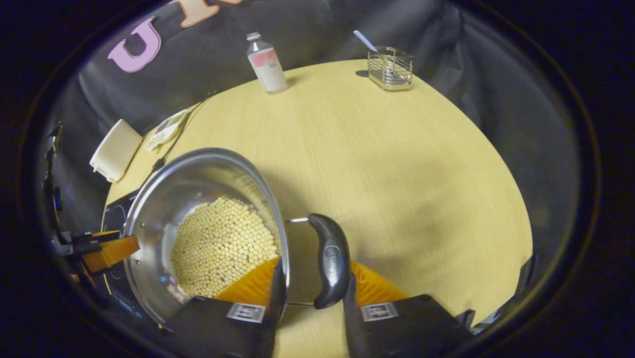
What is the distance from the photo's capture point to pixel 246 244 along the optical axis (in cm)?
16.6

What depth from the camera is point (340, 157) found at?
22.9 centimetres

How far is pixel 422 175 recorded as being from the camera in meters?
0.196

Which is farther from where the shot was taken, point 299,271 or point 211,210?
point 211,210

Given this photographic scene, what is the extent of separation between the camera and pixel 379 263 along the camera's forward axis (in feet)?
0.489

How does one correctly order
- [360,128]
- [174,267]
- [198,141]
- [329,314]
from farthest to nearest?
[198,141]
[360,128]
[174,267]
[329,314]

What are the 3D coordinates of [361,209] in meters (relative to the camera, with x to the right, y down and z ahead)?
(0.047, 0.037, 0.185)

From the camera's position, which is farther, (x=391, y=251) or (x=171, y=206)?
(x=171, y=206)

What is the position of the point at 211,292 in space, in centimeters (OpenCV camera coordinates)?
(-11.5, 14.0, 13.4)

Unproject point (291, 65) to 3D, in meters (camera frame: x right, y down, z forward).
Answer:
(-0.076, -0.403, 0.452)

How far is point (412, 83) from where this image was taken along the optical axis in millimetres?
332

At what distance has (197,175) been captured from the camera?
0.592 ft

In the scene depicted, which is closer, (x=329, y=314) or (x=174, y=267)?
(x=329, y=314)

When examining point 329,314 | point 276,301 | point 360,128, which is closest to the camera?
point 276,301

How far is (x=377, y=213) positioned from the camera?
0.179 metres

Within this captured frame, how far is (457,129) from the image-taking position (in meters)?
0.233

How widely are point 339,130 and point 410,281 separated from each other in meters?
0.239

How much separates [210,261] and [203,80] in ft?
1.923

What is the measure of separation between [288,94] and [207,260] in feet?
1.227

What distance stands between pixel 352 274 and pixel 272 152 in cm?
20.7

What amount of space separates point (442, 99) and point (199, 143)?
52.5 centimetres

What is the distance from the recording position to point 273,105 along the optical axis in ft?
1.091

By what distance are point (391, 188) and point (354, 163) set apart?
0.057 metres
